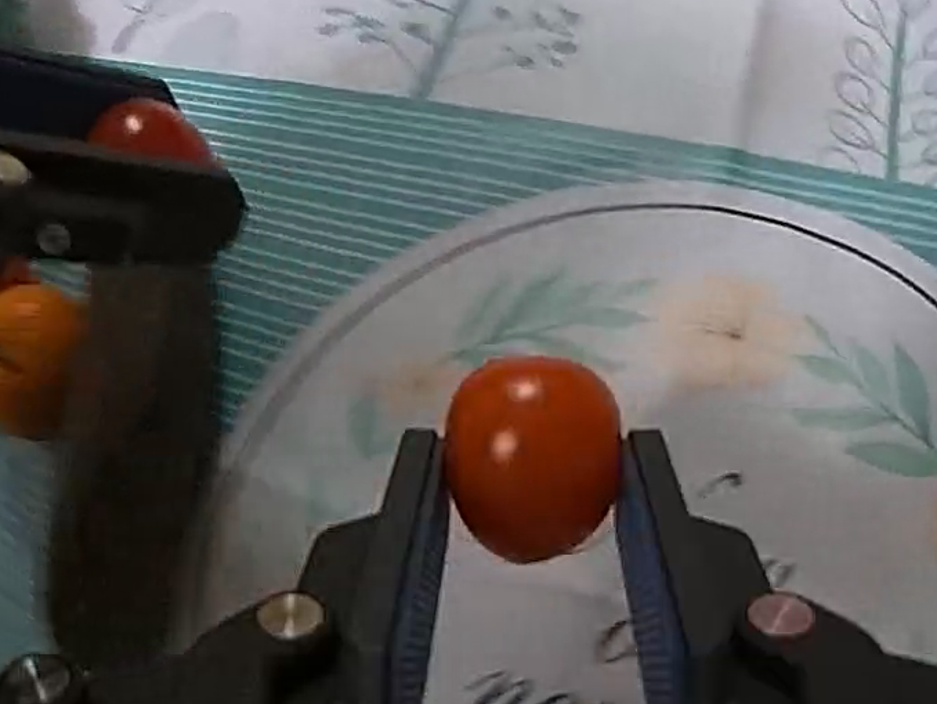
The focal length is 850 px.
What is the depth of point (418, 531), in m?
0.09
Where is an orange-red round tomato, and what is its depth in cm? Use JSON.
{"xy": [529, 433], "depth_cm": 10.1}
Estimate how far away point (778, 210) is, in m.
0.19
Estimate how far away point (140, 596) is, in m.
0.15
